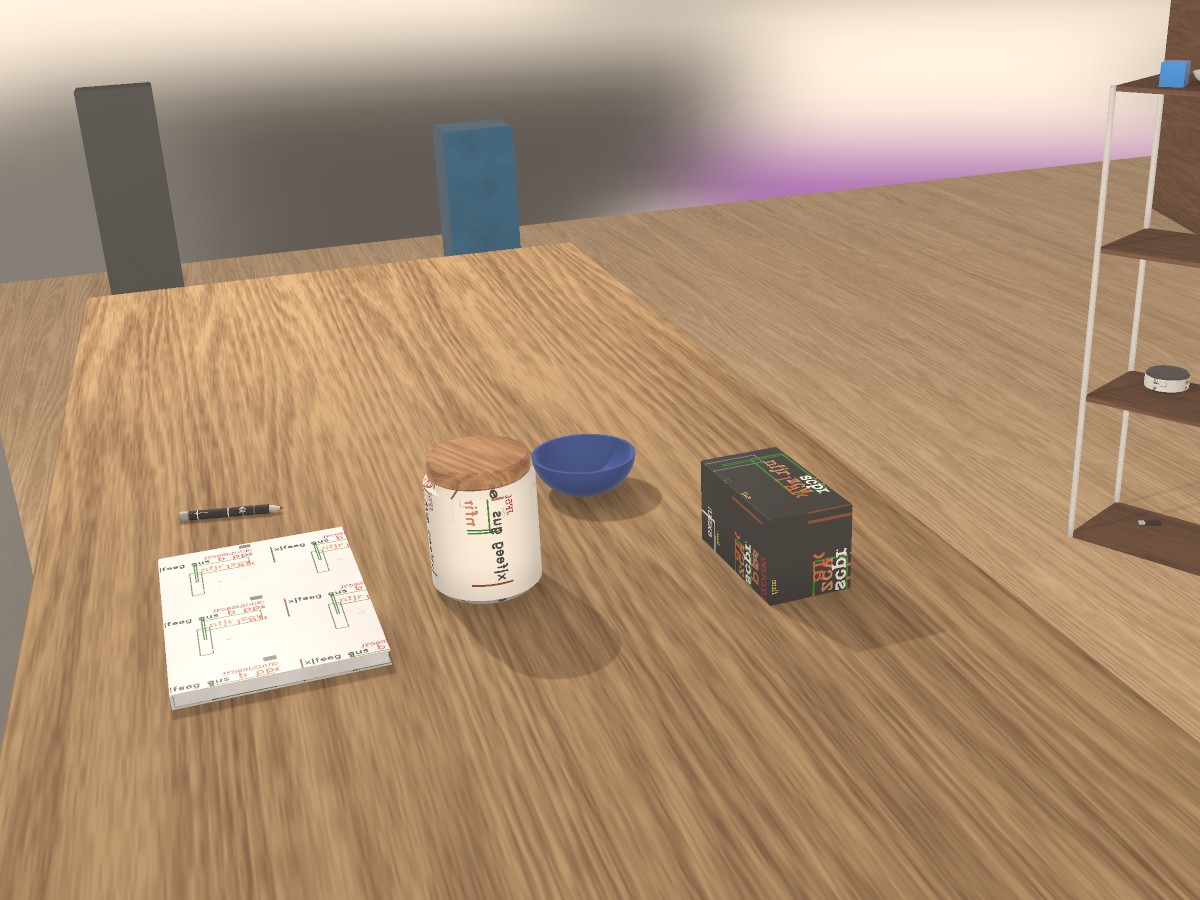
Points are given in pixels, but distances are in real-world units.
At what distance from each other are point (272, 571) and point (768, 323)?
11.054ft

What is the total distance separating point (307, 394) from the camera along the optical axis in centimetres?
154.2

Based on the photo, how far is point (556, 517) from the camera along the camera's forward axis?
3.958 ft

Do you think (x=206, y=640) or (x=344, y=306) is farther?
(x=344, y=306)

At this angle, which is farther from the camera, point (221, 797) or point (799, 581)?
point (799, 581)

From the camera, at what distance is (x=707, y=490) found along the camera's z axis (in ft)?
3.680

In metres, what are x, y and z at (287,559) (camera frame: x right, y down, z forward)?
(-0.259, 0.091, 1.125)

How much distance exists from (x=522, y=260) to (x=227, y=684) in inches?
47.87

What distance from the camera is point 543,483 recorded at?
1278mm

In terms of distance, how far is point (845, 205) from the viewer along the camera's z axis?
5.874 metres

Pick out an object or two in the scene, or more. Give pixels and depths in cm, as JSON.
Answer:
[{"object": "box", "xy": [776, 525], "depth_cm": 101.6}, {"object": "bowl", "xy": [583, 459], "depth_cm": 129.3}]

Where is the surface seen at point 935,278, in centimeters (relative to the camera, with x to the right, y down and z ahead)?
(117.3, -60.0, 473.9)

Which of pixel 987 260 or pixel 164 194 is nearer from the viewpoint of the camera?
pixel 164 194

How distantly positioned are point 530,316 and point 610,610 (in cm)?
80.8

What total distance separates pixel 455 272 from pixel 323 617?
1063 mm

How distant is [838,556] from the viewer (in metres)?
1.046

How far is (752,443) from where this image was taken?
4.417 ft

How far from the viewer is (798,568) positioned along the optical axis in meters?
1.036
